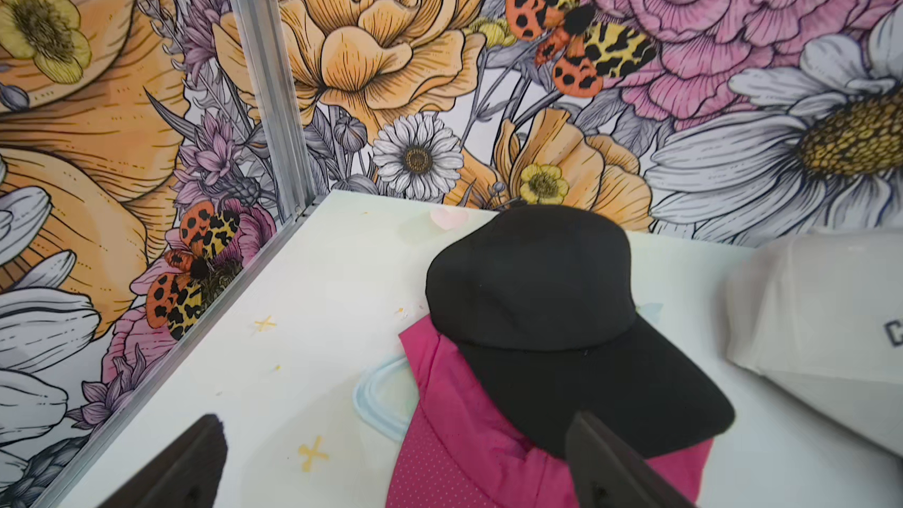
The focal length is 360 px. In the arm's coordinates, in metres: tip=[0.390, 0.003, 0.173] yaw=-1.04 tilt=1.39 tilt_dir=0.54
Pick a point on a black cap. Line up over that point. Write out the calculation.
Black cap: pixel (529, 286)
Going straight down, the gripper lands: below the picture
Gap right in the picture ≈ 0.099 m
Gap up in the picture ≈ 0.162 m
Picture right, in the arm's axes = (cos(yaw), sin(yaw)) = (cos(-1.04), sin(-1.04)) = (0.506, -0.862)
Picture up, in the arm's axes = (-sin(yaw), cos(yaw)) = (0.862, 0.506)
Move = gap right × picture right + gap up × picture up = 0.099 × (0.506, -0.862) + 0.162 × (0.862, 0.506) = (0.190, -0.003) m
New position = tip + move = (0.390, 0.003) + (0.190, -0.003) = (0.580, 0.000) m
Distance to move = √(0.190² + (-0.003)²) = 0.190 m
Already lined up (within 0.02 m)? 0.190 ≥ 0.02, so no
